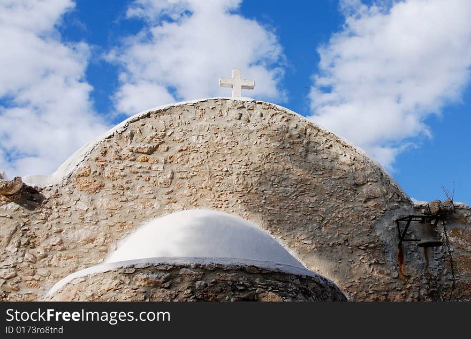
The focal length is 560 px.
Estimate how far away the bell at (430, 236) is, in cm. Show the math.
Endpoints: (417, 244), (442, 244)
True size ≈ 31.7 cm
Size in pixels = 442 − 417 = 25 px
Distance = focal length × true size ÷ size in pixels = 560 × 31.7 ÷ 25 = 710.1 cm
